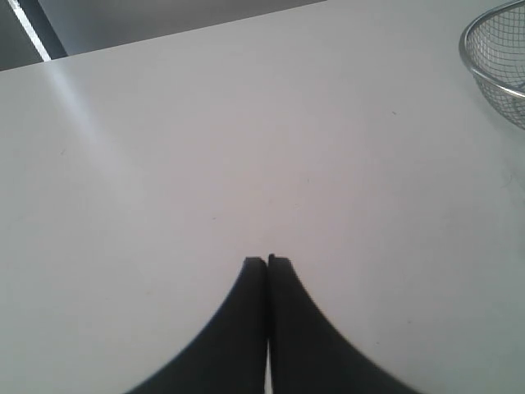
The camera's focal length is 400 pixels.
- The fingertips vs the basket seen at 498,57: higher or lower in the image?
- Lower
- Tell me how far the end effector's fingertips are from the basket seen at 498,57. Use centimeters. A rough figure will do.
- Approx. 40 centimeters
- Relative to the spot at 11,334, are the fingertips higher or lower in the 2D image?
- Higher
